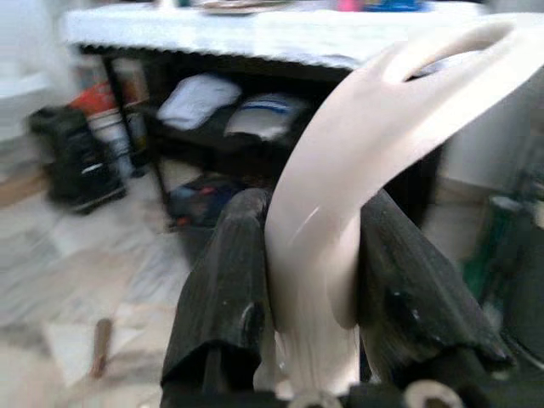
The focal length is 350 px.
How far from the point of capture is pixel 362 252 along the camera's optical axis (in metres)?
0.067

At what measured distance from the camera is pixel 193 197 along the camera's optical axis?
1013 mm

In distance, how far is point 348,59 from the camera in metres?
0.806

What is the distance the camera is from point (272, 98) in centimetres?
101.2

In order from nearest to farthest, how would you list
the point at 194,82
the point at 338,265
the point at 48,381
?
1. the point at 338,265
2. the point at 48,381
3. the point at 194,82

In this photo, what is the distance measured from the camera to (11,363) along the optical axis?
2.973 feet

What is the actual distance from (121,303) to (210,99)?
2.242 ft

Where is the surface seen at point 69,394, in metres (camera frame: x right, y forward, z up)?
(-0.505, 0.840, -0.482)

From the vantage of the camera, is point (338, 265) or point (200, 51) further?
point (200, 51)

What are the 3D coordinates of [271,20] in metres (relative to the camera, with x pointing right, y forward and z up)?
(-0.008, 0.863, 0.448)

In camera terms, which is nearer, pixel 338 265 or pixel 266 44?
pixel 338 265

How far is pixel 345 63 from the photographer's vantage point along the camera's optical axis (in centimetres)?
81.3

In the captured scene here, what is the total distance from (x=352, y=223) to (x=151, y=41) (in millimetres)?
1214

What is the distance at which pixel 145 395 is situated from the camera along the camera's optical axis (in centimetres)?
83.3

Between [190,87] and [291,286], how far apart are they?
1.121 metres

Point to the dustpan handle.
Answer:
(374, 144)

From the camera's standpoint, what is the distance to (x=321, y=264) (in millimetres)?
63

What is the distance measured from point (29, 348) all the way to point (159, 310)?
1.139ft
